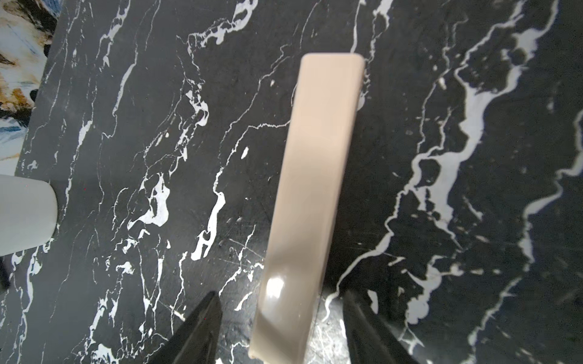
The gripper should point straight at the beige pruning pliers seen at (312, 205). How far must it move in each in-plane direction? No need to be exact. Answer in a sentence.
Answer:
Depth aside, aligning with the beige pruning pliers seen at (312, 205) needs a move of 0.01m to the right and 0.04m up.
How far forward of the tool tip is the beige pruning pliers seen at (312, 205), along the tool axis? No need to be exact. Answer in a sentence.
Answer:
The remaining forward travel before the fingers are even with the beige pruning pliers seen at (312, 205) is 0.01m.
